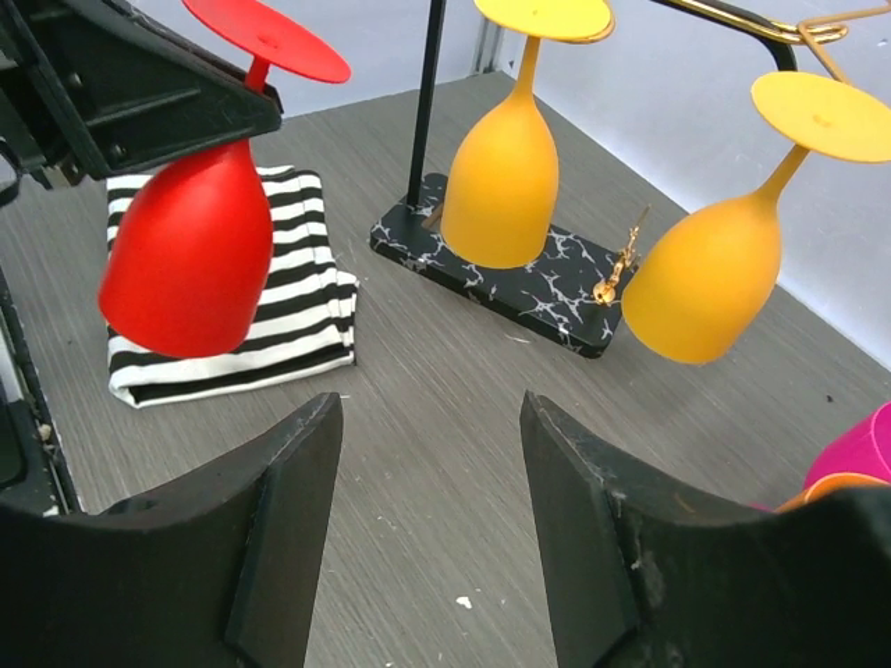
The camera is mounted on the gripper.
how far from the striped cloth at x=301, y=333 are the gripper tips right now
34.6 cm
